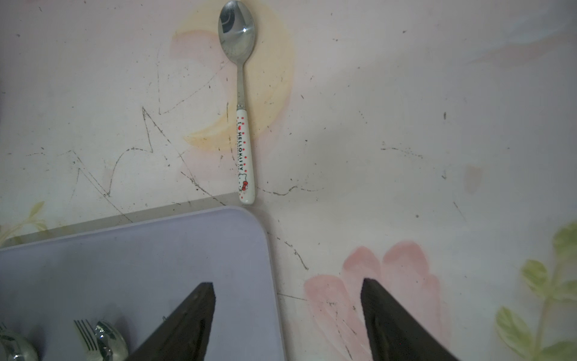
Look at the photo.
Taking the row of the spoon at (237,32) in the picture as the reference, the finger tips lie below it.
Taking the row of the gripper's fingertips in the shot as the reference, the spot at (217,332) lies below it.
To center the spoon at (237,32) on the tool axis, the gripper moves 45 mm to the left and 115 mm up.
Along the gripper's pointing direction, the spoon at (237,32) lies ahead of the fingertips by 152 mm.
